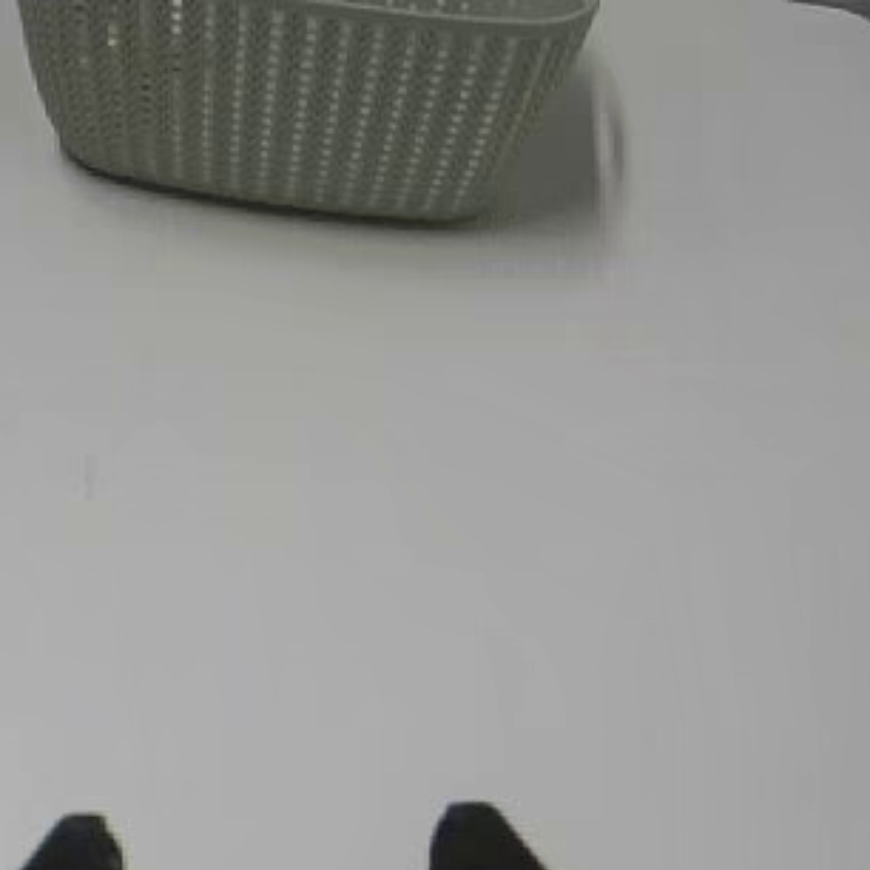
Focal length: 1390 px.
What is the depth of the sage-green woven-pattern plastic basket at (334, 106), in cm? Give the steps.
Physical span ≈ 16.8 cm
Edge pixels: (46, 109), (538, 109)
Span in pixels = 538 - 46 = 492 px
Depth = focal length × physical span / span in pixels = 1390 × 16.8 / 492 = 47.5 cm
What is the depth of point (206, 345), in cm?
46.1
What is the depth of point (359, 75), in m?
0.450
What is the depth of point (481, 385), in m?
0.463
